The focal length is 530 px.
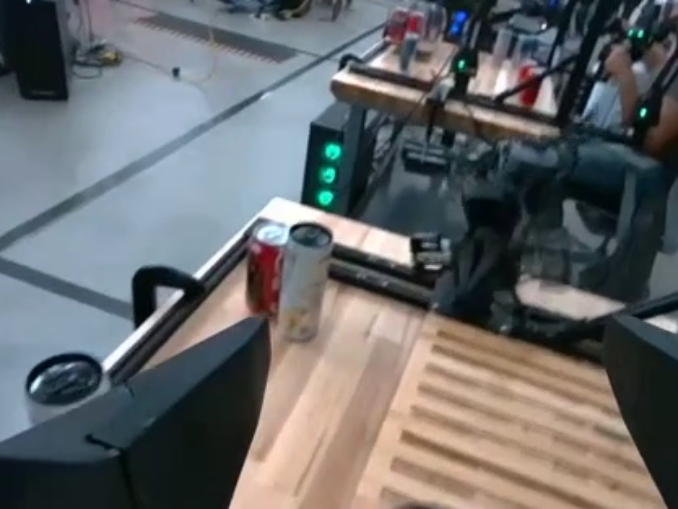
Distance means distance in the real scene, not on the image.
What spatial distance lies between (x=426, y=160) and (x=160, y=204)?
4.332 ft

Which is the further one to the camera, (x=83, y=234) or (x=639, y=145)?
(x=83, y=234)

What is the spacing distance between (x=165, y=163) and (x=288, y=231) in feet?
7.665

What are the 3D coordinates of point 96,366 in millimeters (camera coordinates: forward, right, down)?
(449, -195, 91)

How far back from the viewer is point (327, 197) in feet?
7.820

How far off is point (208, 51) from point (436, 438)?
454.1cm

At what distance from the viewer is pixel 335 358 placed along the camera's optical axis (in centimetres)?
70.3

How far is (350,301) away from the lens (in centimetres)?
80.2

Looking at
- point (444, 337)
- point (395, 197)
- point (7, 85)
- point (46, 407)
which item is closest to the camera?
point (46, 407)

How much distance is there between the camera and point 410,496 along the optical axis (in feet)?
1.232

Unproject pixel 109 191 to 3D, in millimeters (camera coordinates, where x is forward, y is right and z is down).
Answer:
(2564, -1057, -296)

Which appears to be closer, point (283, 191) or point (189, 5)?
point (283, 191)

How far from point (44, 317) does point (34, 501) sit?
204.4 cm

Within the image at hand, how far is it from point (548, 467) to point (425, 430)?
10.3cm

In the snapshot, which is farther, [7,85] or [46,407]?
[7,85]

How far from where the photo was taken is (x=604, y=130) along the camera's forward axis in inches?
70.82

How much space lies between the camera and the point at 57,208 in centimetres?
238.6

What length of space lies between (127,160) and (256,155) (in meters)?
0.667

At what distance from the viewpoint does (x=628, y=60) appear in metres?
1.752

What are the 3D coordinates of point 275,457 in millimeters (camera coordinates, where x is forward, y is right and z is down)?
(575, -66, 218)

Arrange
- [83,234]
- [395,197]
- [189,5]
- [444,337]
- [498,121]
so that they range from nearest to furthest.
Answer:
[444,337] < [498,121] < [83,234] < [395,197] < [189,5]

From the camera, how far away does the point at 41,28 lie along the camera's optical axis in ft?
10.082

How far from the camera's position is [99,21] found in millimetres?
4560
